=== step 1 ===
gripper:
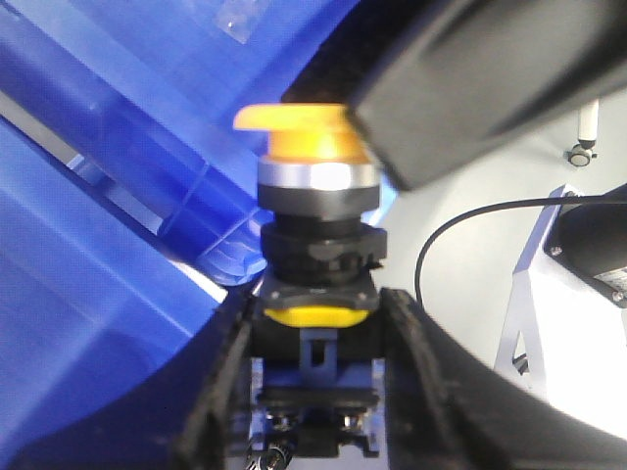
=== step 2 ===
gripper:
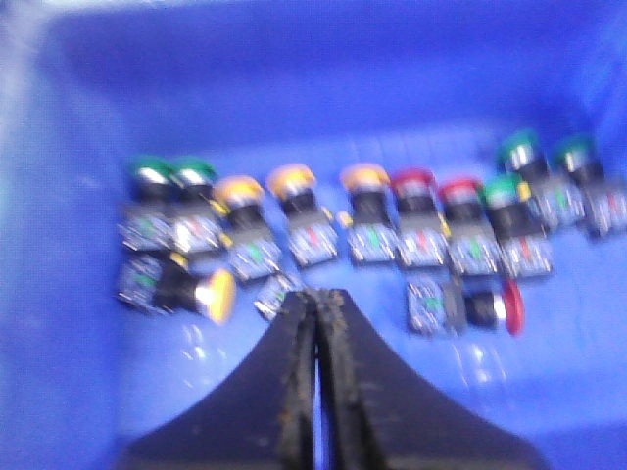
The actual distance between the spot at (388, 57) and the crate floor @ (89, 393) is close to 11.9 inches.
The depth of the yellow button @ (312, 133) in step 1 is 4.0 inches.
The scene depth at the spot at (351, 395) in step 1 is 4.3 inches.
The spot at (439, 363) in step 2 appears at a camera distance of 13.9 inches.
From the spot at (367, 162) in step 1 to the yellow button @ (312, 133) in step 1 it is 0.5 inches.
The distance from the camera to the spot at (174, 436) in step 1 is 2.4 inches.
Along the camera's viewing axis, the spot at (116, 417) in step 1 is 2.6 inches out.
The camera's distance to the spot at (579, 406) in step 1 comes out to 18.3 inches.
